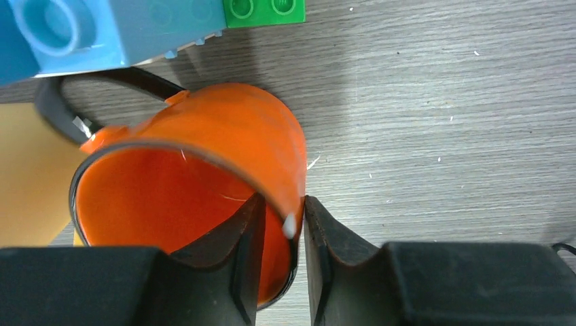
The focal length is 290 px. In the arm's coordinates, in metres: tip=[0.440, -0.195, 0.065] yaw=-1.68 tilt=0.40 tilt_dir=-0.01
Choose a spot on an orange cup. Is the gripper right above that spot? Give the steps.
Orange cup: pixel (172, 171)
Spot straight below the gripper: (283, 199)
Gap right in the image ≈ -0.064 m
Gap up in the image ≈ 0.004 m
Image right, in the arm's axes = (cos(yaw), sin(yaw)) = (cos(-1.68), sin(-1.68)) = (-0.109, -0.994)
Image up, in the arm's axes = (-sin(yaw), cos(yaw)) = (0.994, -0.109)
Move = gap right · image right + gap up · image up = -0.064 · (-0.109, -0.994) + 0.004 · (0.994, -0.109) = (0.011, 0.063) m
Target = tip + move = (0.440, -0.195) + (0.011, 0.063) = (0.451, -0.132) m
Length of the move = √(0.011² + 0.063²) = 0.064 m
Lined up (within 0.02 m)? 0.064 ≥ 0.02, so no
